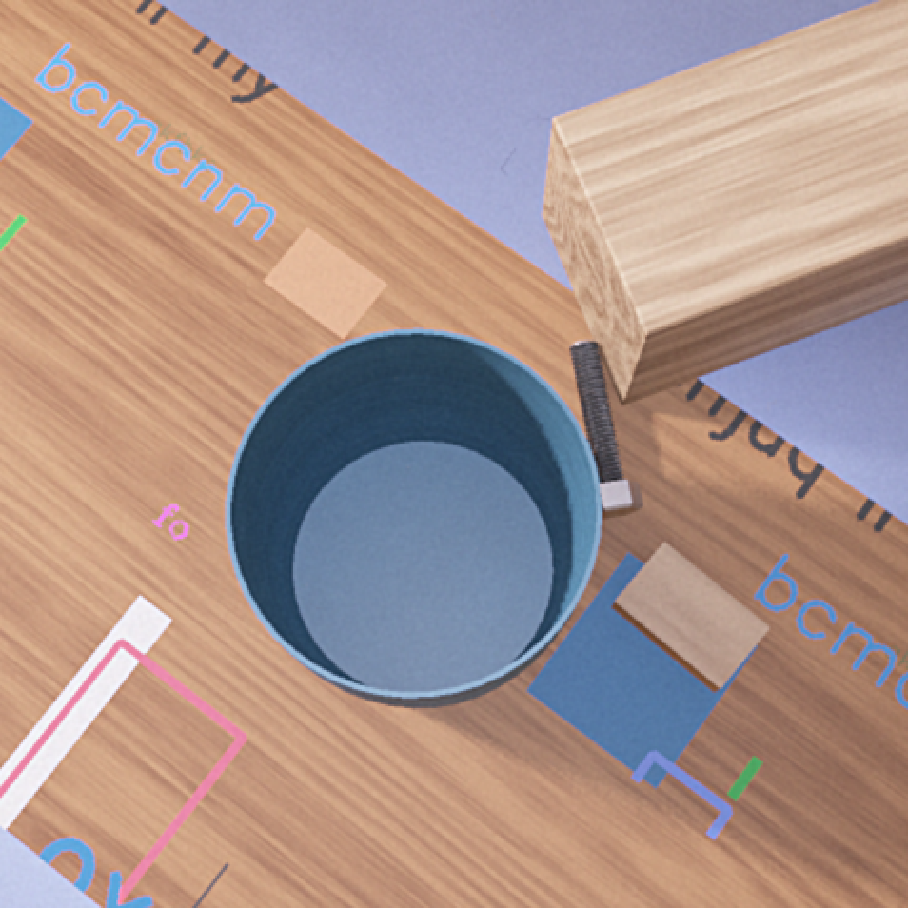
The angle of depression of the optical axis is 76°.
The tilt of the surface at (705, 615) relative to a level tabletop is 0°.
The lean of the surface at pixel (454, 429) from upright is 9°.
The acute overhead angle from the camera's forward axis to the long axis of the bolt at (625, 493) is 7°.
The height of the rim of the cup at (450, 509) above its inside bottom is 9 cm.
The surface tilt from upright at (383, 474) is 90°.
